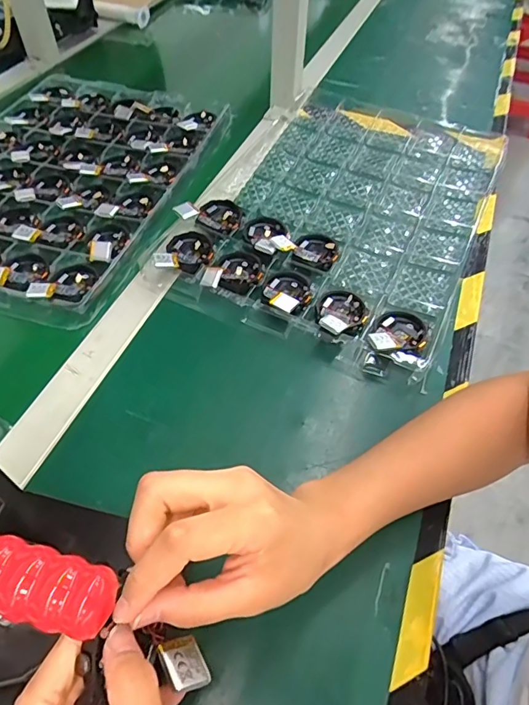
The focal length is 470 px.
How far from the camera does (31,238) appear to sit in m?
0.505

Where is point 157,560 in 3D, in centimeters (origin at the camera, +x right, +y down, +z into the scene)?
(-4.6, 8.8, 20.1)

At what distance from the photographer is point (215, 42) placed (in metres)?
1.112

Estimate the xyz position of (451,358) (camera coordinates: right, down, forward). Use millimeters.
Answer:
(175, 6, 443)

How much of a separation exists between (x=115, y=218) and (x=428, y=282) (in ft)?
1.160

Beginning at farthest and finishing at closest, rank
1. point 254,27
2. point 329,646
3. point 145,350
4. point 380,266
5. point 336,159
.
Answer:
point 254,27 > point 336,159 > point 380,266 > point 145,350 > point 329,646

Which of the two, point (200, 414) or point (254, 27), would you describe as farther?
point (254, 27)

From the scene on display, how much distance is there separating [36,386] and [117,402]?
21.5cm

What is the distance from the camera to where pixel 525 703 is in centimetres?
34.7

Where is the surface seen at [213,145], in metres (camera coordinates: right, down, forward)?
(-0.073, -0.299, 0.684)

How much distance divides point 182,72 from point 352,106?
799 mm

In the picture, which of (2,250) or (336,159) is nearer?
(2,250)

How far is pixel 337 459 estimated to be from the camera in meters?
0.374

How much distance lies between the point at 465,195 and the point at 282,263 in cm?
26.9

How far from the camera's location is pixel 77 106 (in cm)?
70.1

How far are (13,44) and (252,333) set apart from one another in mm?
724

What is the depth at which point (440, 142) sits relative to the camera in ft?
2.198

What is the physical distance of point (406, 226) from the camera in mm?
553

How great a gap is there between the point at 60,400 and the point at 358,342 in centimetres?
26.3

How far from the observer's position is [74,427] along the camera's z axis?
0.388 meters

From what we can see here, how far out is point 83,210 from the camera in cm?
55.3

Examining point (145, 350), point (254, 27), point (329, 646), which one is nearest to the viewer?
point (329, 646)

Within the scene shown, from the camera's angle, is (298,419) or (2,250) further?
(2,250)
